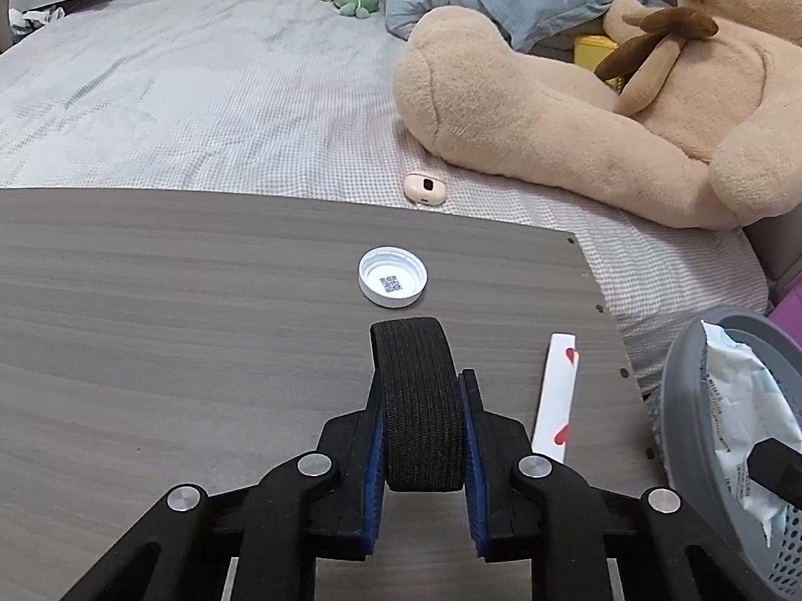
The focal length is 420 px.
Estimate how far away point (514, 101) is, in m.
0.473
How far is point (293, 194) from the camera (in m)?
0.441
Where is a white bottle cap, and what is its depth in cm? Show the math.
Location: (391, 274)
Edge pixels: (359, 277), (427, 277)
Span in pixels = 427 − 359 = 68 px
Actual span ≈ 4.1 cm
Depth = focal length × actual span ÷ span in pixels = 420 × 4.1 ÷ 68 = 25.3 cm
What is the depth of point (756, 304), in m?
0.575
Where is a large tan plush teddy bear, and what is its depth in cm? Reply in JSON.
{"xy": [741, 125], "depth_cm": 41.3}
